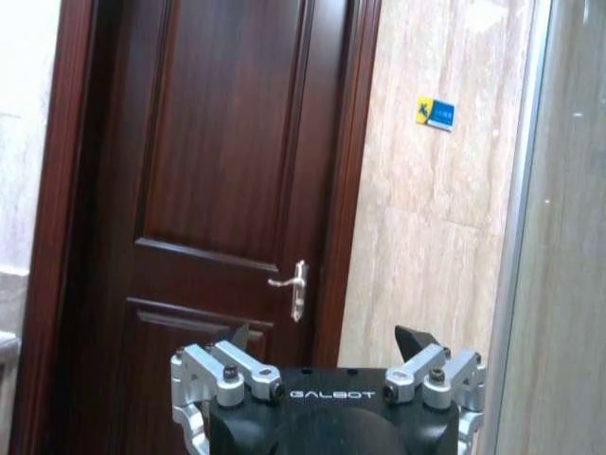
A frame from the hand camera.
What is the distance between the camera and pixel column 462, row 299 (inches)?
Depth: 37.5 in.
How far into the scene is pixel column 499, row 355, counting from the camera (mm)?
Somewhere near 942 mm.
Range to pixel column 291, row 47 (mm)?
Its depth is about 973 mm.
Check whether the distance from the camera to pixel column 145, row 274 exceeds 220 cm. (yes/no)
No.
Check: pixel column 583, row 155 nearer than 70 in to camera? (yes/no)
Yes.
